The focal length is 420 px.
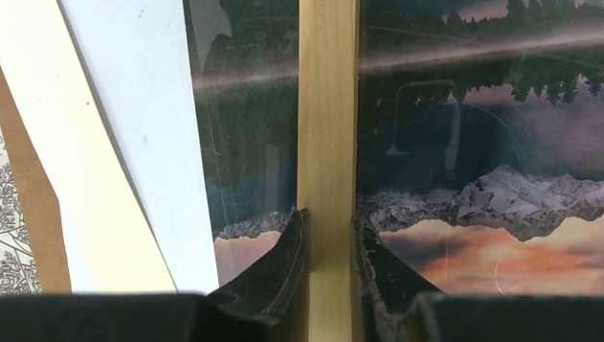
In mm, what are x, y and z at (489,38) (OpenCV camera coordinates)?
(65, -46, 139)

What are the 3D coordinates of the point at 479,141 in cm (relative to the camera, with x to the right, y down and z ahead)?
(6.4, -1.1, 14.4)

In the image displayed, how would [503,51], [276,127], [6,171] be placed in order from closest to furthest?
[503,51], [276,127], [6,171]

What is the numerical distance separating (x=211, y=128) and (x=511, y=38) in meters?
0.117

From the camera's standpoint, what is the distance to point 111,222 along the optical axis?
0.613 feet

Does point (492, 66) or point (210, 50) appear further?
point (210, 50)

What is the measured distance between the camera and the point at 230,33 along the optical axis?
16.3 centimetres

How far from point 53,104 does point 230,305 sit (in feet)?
0.516

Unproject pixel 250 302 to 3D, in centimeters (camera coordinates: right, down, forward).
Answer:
(-0.9, 2.3, 7.2)

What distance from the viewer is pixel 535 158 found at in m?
0.139

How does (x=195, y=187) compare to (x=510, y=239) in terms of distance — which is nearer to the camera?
(x=510, y=239)

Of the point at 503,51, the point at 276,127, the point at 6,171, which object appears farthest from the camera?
the point at 6,171

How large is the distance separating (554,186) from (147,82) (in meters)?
0.162

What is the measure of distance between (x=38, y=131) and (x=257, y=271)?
0.148 m

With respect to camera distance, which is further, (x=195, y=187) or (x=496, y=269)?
(x=195, y=187)

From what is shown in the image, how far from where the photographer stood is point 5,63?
18.9 cm

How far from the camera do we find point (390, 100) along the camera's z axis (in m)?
0.150

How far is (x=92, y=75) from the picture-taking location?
18.1 centimetres

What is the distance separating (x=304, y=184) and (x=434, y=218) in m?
0.050

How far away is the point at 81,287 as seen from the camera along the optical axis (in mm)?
195

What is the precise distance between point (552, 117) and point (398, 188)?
5.9 cm

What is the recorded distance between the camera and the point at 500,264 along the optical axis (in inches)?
5.78

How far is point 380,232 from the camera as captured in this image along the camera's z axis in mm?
157
